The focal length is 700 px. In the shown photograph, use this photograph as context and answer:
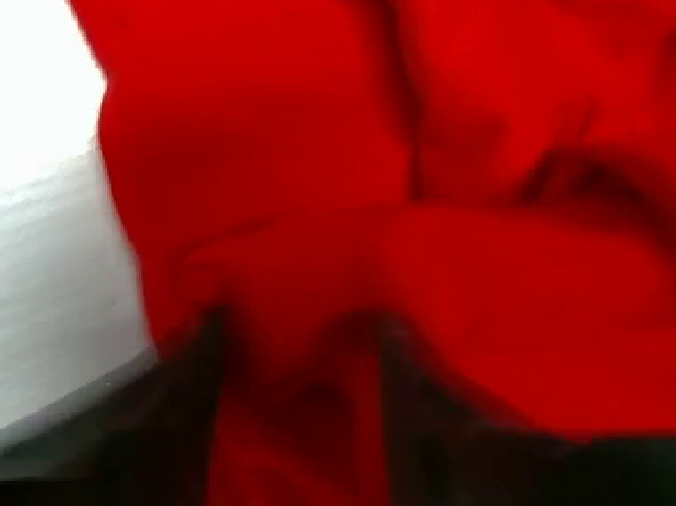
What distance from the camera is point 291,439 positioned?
168 millimetres

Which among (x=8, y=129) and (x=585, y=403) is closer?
(x=8, y=129)

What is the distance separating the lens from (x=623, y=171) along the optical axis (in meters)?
0.181

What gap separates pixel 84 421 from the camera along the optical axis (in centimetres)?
8.6

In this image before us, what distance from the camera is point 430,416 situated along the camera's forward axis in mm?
88

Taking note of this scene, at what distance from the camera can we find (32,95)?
6.11 inches

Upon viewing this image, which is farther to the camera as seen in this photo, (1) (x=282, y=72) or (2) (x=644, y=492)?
(1) (x=282, y=72)

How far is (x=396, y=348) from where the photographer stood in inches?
4.65

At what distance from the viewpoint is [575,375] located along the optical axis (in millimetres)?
181

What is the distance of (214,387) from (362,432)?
0.143ft

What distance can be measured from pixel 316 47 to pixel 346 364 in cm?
7.6

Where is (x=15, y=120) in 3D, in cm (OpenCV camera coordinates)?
(-7.3, -3.0, 15.5)

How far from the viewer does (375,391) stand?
16.0cm

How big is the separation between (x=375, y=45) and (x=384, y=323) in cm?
7.6

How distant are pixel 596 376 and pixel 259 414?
0.286 ft

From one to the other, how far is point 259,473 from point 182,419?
6.6 centimetres

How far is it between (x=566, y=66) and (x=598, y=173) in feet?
0.095

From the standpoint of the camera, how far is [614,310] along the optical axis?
181 millimetres

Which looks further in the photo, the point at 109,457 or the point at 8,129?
the point at 8,129

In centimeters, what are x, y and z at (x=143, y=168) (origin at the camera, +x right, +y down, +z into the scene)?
(-4.5, -2.0, 16.0)

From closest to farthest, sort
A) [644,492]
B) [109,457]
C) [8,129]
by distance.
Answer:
[644,492] → [109,457] → [8,129]

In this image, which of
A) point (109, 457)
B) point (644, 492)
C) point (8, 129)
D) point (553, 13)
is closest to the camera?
point (644, 492)

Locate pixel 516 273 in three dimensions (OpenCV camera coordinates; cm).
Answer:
(4.3, 0.5, 16.9)
